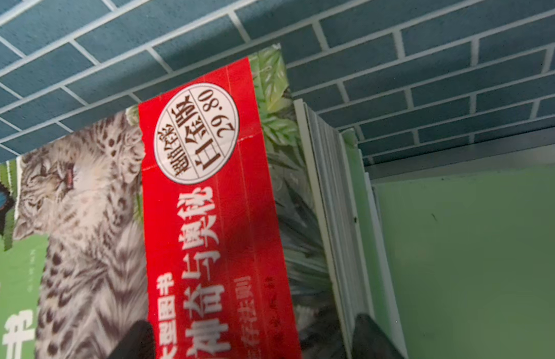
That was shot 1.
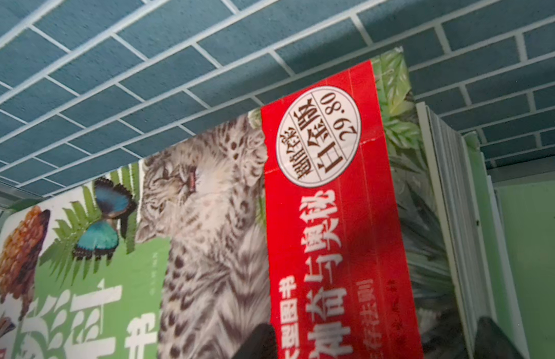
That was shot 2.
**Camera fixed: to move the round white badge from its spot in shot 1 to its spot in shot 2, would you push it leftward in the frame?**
no

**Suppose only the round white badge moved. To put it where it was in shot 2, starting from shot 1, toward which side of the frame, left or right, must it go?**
right

